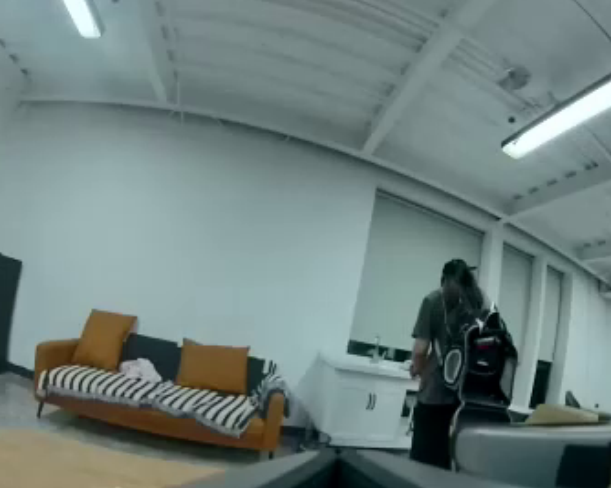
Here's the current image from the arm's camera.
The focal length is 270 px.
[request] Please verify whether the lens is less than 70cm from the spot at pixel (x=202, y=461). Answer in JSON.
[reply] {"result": false}
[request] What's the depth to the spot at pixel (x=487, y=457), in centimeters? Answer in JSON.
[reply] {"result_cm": 8.5}
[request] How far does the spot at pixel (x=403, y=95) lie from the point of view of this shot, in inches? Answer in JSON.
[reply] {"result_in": 73.8}
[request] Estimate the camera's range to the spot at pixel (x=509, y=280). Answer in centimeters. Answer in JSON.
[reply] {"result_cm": 296.3}
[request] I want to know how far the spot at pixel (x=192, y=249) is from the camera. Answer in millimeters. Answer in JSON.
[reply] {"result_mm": 2281}
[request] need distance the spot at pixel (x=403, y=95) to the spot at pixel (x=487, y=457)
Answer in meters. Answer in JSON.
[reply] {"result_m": 2.220}
